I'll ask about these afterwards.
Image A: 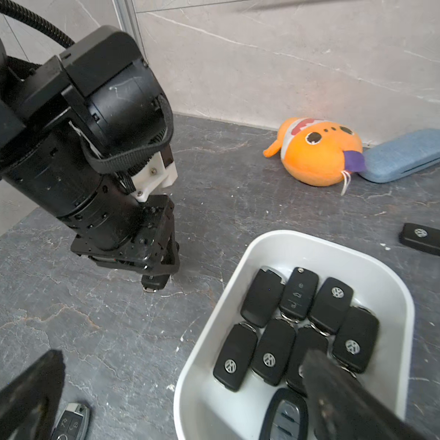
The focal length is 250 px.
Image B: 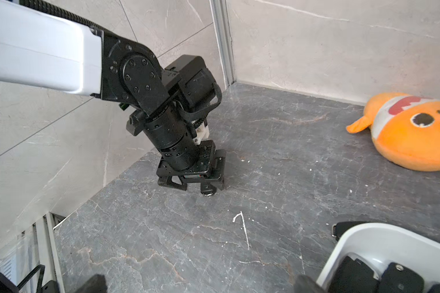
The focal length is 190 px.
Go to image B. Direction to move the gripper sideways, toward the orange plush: right.
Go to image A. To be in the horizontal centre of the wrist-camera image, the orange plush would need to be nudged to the left.
